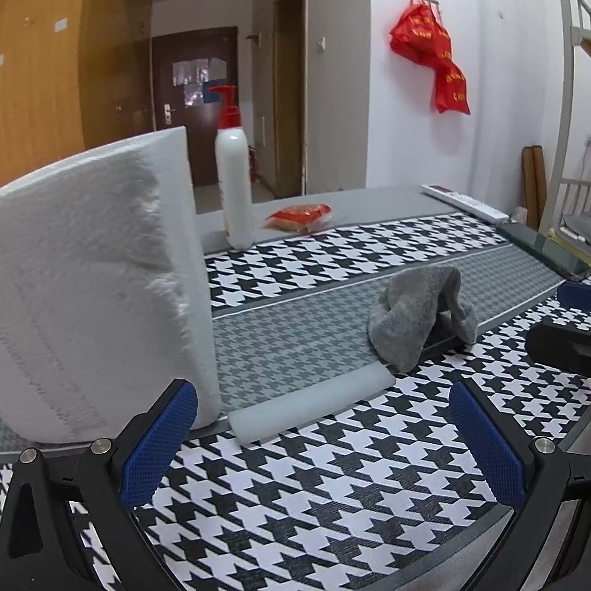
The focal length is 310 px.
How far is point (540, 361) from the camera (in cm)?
10.6
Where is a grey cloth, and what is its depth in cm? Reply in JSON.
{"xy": [406, 312], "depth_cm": 19.5}
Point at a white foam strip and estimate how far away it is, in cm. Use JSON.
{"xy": [258, 422], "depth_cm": 16.4}
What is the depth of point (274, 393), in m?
0.20
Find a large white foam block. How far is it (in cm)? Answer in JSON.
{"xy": [67, 292], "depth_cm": 9.4}
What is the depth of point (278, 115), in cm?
239.5
